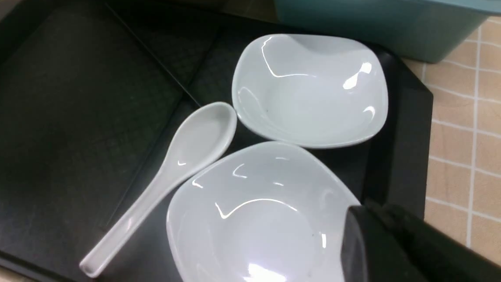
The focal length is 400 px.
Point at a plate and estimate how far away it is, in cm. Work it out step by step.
Position in the image: (311, 93)
Endpoints: (232, 89), (387, 93)
Span in the image = √((387 - 232)² + (93 - 89)²) = 155 px
Real span ≈ 13.1 cm
Distance from the camera = focal length · real span / span in the image = 400 · 13.1 / 155 = 33.8 cm
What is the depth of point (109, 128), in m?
0.36
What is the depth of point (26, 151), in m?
0.34
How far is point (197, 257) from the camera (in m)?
0.27
